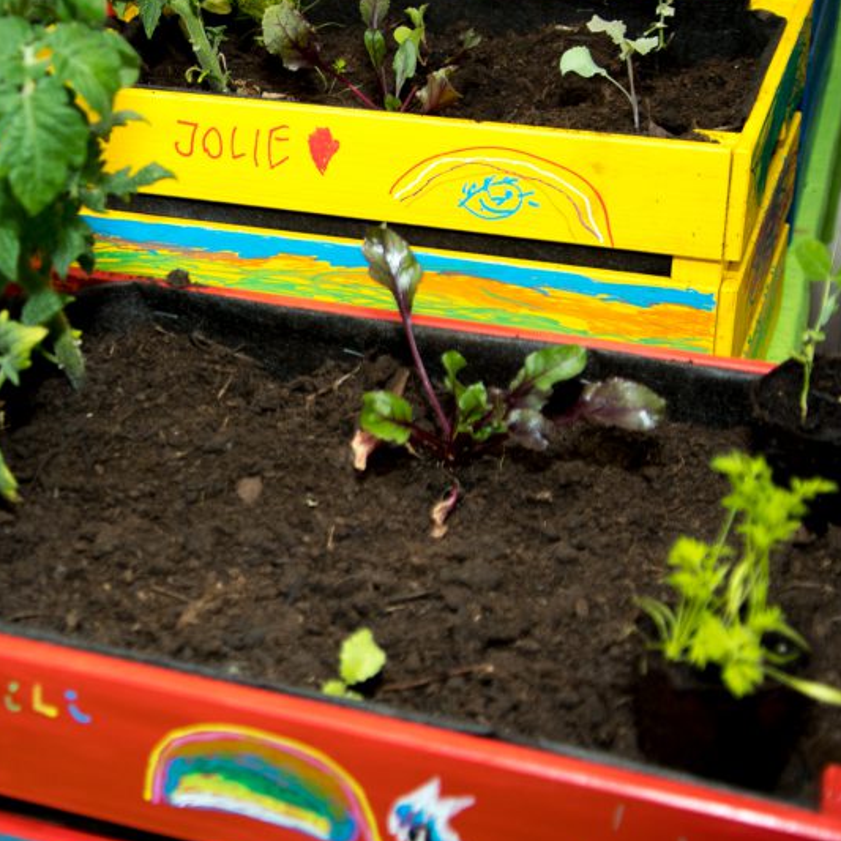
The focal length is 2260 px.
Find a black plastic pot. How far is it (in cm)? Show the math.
Pixel: (717, 725)
Opposite edges: (635, 702), (794, 747)
Apparent size = sqrt((794 - 635)**2 + (747 - 702)**2) = 165 px
True size ~ 8.2 cm
Depth = focal length * true size / apparent size = 2260 * 8.2 / 165 = 112.3 cm
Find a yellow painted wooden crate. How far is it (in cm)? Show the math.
Pixel: (480, 156)
Opposite edges: (108, 152), (772, 161)
Apparent size = sqrt((772 - 108)**2 + (161 - 152)**2) = 664 px
True size ~ 43.3 cm
Depth = focal length * true size / apparent size = 2260 * 43.3 / 664 = 147.4 cm
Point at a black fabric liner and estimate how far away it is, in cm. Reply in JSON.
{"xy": [357, 340], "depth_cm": 141.3}
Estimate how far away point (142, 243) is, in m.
1.559
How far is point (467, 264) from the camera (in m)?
1.482
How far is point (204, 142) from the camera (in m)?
1.524
